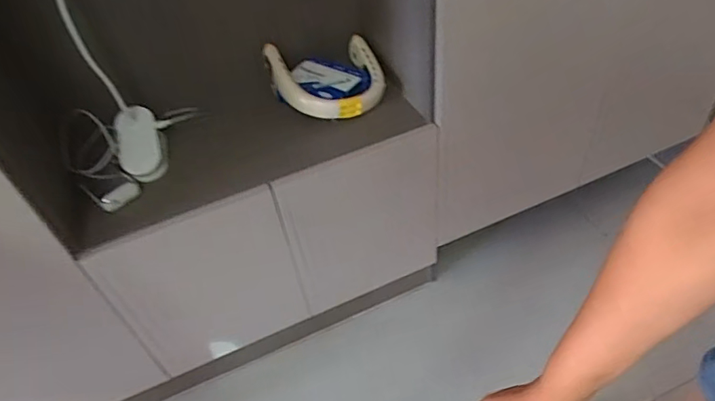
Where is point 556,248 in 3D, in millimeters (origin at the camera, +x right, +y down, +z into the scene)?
(485, 118, 1267)

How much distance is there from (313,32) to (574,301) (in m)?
0.855

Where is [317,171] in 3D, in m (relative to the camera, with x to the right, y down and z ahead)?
(-0.066, -0.048, 0.855)

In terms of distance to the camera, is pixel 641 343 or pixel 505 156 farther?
pixel 505 156

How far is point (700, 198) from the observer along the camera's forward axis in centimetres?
32.9

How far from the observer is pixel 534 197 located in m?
1.197

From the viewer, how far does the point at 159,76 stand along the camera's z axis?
1.031 m

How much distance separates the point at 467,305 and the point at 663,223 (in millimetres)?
935

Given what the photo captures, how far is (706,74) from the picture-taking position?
46.81 inches

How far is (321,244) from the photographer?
37.83 inches

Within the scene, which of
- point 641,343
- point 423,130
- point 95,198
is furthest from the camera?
point 423,130

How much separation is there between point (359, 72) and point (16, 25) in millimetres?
557

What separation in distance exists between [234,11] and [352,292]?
60.2 cm

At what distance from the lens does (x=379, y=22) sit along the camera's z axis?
1.027 m

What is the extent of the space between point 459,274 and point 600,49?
0.584 meters

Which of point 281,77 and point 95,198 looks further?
point 281,77

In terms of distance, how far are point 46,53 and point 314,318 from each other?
702 millimetres

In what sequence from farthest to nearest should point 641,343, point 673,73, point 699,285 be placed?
point 673,73, point 641,343, point 699,285

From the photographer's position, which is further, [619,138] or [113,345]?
[619,138]

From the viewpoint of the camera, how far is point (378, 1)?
0.980m

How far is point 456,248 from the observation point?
1187mm

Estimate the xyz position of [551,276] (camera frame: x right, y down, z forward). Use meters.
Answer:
(0.468, 0.182, 1.253)

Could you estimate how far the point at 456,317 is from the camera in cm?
125.0
